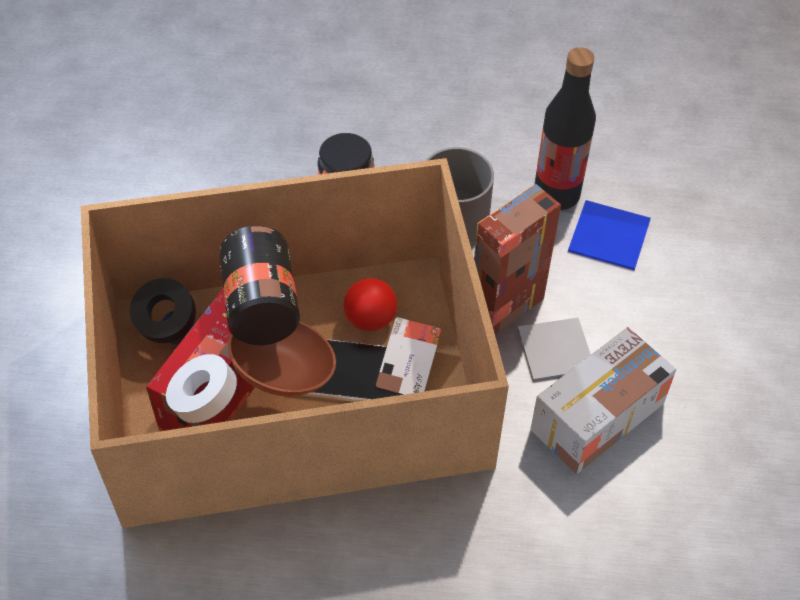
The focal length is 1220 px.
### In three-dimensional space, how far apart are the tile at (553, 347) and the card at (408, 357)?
0.17 m.

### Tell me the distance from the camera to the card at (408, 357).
1.38 m.

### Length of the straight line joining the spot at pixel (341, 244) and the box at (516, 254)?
0.23 m.

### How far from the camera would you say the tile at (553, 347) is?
1.41 m.

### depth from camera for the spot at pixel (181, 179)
1.56 m.

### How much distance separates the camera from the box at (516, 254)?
1.32 m.

